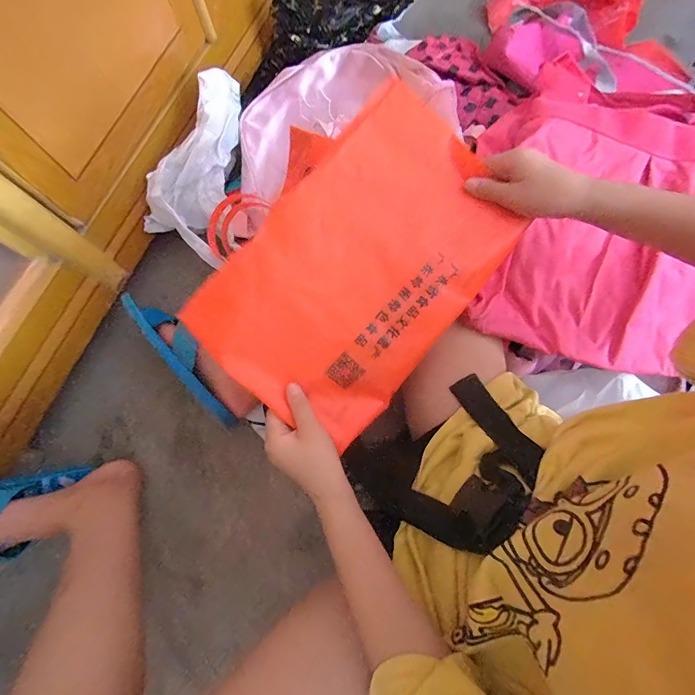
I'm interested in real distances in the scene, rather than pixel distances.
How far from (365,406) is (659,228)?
0.959 ft

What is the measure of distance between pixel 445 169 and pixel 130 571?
52.1 centimetres

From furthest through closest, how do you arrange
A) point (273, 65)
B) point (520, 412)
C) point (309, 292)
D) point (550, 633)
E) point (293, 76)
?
point (273, 65), point (293, 76), point (520, 412), point (309, 292), point (550, 633)

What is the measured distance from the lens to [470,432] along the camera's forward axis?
36.5cm

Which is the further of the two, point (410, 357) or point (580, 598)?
point (410, 357)

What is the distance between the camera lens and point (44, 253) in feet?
1.335

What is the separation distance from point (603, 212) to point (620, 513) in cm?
24.0

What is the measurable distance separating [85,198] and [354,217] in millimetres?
332

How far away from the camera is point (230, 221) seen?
553 millimetres

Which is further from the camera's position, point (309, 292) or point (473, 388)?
point (473, 388)

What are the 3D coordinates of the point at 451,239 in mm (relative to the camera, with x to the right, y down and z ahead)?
(99, -103, 338)

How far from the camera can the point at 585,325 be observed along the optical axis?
412mm

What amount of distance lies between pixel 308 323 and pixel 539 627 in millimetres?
264

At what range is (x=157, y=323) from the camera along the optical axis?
0.469 m

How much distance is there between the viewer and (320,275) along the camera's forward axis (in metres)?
0.332

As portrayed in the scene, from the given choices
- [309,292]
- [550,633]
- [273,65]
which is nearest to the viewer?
[550,633]

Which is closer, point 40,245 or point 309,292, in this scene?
point 309,292

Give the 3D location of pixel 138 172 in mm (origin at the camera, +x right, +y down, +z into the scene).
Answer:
(-285, -238, 486)

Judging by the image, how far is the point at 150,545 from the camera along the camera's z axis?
409 millimetres

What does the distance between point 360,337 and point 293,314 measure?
2.62 inches

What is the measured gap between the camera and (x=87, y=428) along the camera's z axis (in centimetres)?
52.4

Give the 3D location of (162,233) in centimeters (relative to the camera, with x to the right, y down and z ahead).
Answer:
(-28.1, -17.3, 54.0)

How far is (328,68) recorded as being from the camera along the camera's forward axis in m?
0.559
